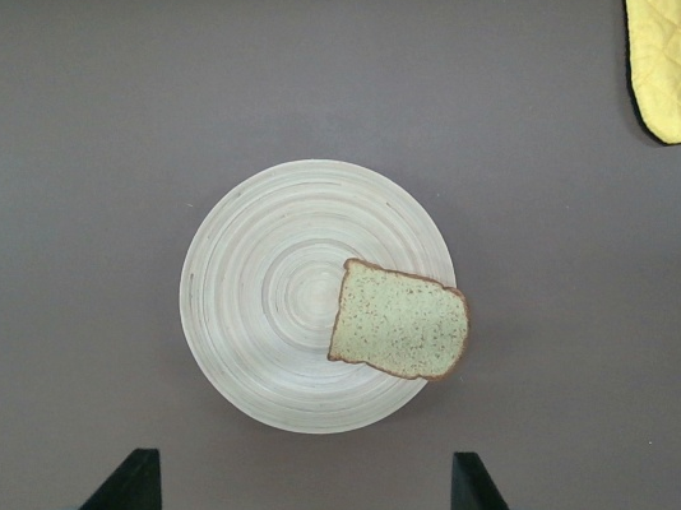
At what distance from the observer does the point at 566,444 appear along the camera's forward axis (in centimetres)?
57.0

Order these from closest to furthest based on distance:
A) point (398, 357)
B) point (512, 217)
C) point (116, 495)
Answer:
point (116, 495), point (398, 357), point (512, 217)

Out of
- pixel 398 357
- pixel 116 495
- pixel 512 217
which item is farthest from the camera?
pixel 512 217

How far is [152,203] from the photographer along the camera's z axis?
0.565m

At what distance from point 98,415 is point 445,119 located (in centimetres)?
53.1

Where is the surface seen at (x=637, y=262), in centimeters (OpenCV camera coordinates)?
(33.5, 0.8, 55.5)

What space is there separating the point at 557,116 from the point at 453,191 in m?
0.141

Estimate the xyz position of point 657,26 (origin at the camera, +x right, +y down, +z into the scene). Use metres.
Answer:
(0.337, -0.243, 0.531)

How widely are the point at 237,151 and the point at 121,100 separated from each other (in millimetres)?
142

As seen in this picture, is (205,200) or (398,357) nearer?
(398,357)

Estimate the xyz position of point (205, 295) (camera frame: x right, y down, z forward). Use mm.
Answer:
(-149, 45, 546)

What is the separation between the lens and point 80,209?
56.5 cm

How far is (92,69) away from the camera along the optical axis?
0.556m

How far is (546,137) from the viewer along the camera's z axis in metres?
0.553

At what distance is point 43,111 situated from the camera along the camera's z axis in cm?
55.9

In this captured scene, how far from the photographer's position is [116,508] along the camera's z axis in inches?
4.69

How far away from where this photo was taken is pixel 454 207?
0.560m

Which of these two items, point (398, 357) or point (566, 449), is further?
point (566, 449)

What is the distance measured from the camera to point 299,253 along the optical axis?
557 millimetres

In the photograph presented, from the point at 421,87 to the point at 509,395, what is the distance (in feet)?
1.200

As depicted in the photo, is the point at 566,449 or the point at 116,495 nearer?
the point at 116,495

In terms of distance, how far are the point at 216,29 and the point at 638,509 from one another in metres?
0.739

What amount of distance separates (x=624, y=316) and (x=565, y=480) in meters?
0.205
